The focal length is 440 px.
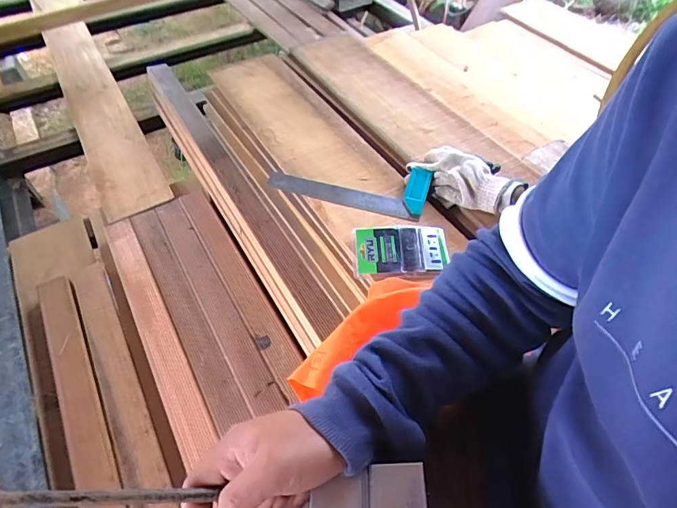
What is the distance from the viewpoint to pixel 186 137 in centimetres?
144.1

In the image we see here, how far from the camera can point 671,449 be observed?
19.2cm

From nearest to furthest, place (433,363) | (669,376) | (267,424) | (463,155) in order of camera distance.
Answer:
(669,376) < (267,424) < (433,363) < (463,155)

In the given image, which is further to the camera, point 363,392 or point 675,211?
point 363,392

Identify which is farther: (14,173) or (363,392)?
(14,173)

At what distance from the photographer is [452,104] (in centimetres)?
102.1

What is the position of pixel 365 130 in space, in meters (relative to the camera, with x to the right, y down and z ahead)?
(0.060, -0.277, 0.973)

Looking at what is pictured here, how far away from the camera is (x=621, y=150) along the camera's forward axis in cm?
22.9

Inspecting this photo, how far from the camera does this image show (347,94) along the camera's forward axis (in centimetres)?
108.6

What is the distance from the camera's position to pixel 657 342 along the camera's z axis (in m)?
0.205

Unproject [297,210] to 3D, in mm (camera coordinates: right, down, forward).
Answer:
(-83, -89, 895)

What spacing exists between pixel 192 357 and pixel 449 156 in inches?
26.81

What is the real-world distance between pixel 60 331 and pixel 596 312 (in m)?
1.137

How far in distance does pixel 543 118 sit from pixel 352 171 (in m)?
0.675

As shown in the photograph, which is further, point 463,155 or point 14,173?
point 14,173

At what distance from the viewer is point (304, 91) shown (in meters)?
1.145

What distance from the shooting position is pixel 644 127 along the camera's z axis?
0.719 ft

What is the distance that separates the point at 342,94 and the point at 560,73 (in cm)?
63.9

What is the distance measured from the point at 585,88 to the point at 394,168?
2.511ft

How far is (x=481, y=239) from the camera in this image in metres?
0.403

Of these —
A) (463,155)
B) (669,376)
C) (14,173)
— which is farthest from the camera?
(14,173)

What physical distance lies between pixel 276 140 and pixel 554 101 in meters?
0.802

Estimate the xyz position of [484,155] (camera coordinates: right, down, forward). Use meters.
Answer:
(0.288, -0.194, 0.844)
